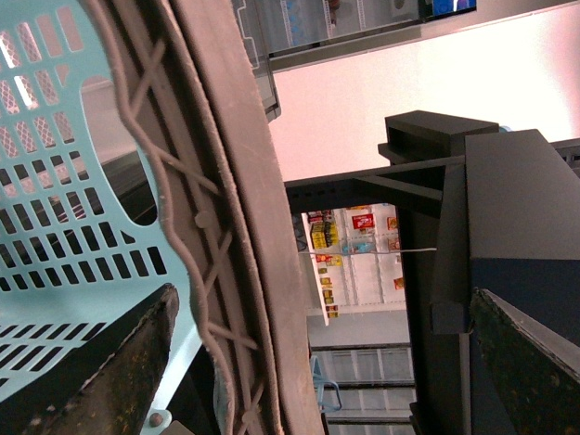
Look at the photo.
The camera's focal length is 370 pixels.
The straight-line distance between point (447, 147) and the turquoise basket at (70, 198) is 67 centimetres.
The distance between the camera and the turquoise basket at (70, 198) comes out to 28 centimetres.
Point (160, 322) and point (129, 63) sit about 6 centimetres from each other.
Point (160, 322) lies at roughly 9 centimetres from the camera.
